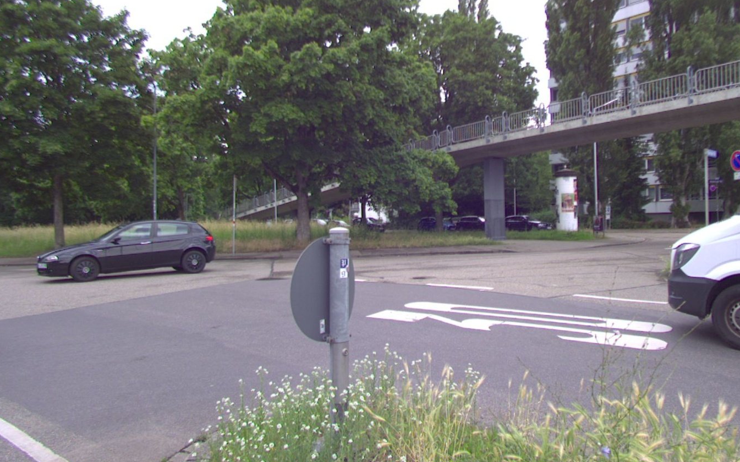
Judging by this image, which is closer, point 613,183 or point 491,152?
point 491,152

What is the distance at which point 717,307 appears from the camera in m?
5.71

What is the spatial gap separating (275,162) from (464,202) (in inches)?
1431

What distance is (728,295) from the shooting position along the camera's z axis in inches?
228

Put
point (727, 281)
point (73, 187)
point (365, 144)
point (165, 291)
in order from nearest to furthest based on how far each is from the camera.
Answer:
point (727, 281), point (165, 291), point (365, 144), point (73, 187)

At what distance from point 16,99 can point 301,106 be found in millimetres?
11874

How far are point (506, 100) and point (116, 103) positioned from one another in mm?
21856

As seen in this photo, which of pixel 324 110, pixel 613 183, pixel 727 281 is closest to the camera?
pixel 727 281

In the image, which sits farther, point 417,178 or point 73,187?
point 73,187

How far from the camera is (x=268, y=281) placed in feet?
42.2

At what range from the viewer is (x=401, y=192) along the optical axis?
24086 millimetres

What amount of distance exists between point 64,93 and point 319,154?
1341 centimetres

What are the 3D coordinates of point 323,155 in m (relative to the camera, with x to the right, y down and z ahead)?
(-1.90, -3.03, 22.72)

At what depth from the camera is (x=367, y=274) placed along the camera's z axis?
45.3 ft

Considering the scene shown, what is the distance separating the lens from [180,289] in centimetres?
1173

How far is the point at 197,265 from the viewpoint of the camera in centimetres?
1495

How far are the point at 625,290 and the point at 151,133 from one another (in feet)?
65.3

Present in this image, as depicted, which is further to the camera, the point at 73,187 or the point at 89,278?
the point at 73,187

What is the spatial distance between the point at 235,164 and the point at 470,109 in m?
20.5

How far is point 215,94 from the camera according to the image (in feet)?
63.0

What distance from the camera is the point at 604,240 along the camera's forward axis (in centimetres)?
2916

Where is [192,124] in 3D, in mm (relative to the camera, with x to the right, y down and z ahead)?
(-6866, -4042, 21646)

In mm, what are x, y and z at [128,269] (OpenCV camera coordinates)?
(-6097, 944, 14343)
